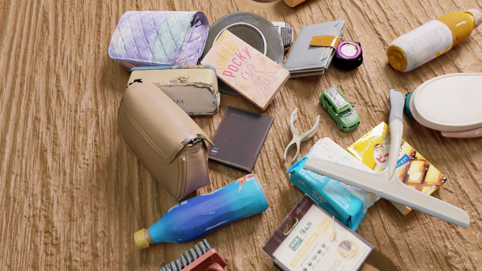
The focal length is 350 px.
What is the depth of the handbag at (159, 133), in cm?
59.2
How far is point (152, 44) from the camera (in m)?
0.680
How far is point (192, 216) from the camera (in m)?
0.528
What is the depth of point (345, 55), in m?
0.671
